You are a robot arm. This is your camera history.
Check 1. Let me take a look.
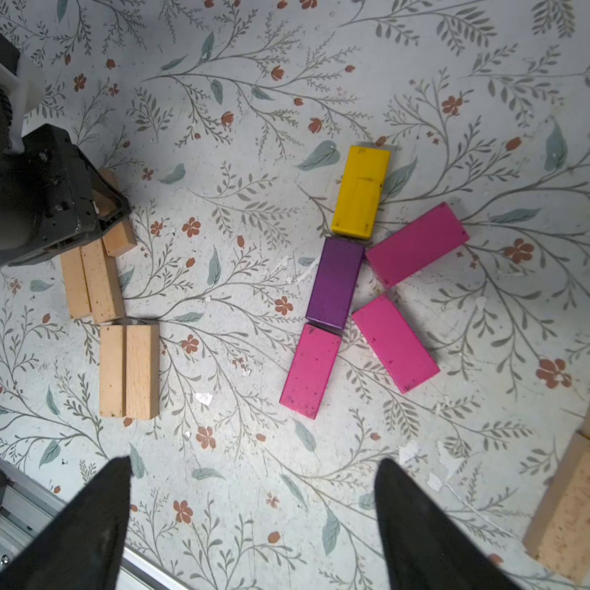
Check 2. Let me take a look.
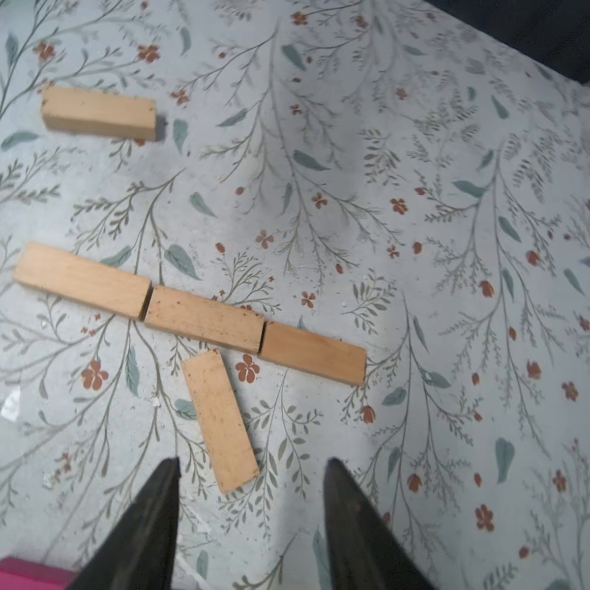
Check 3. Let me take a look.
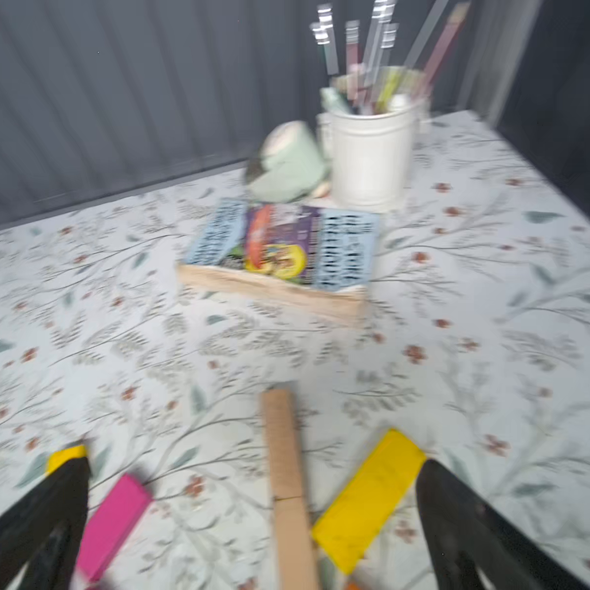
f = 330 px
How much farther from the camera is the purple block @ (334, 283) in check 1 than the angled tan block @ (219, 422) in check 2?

1.6 inches

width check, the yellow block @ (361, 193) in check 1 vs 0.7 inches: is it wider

Yes

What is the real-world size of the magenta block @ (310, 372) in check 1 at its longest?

2.4 inches

